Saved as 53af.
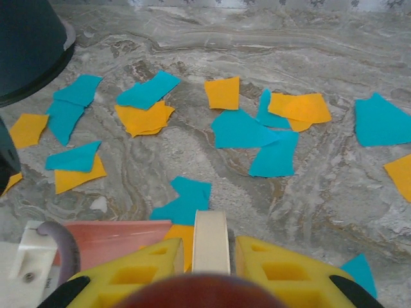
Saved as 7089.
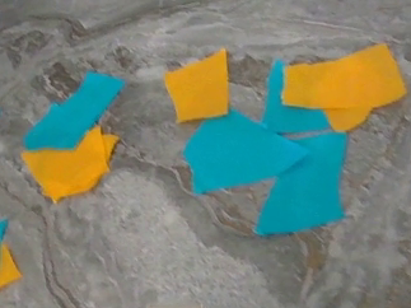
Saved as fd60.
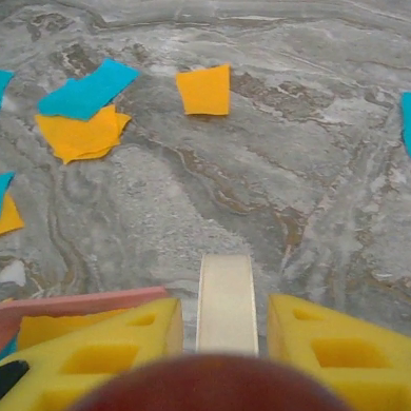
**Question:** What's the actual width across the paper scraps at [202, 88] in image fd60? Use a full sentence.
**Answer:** From the image, the width of the paper scraps at [202, 88] in image fd60 is estimated at 48 mm.

